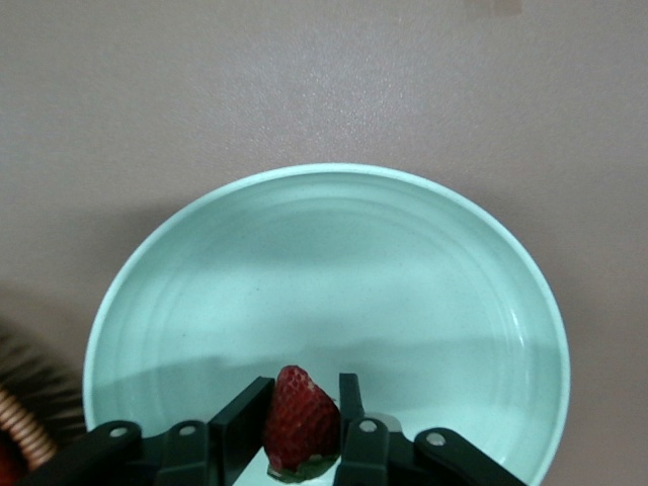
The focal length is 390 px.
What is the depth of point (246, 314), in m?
0.169
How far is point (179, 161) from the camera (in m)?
0.162
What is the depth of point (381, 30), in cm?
15.5
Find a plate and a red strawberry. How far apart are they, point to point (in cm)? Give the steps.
Plate: pixel (334, 264), depth ≈ 16.6 cm
Red strawberry: pixel (301, 420), depth ≈ 13.1 cm
Offset across the image ≈ 5.2 cm
Depth offset = 16.6 - 13.1 = 3.5 cm
Distance = √(offset across the image² + depth offset²) = √(5.2² + 3.5²) = 6.3 cm
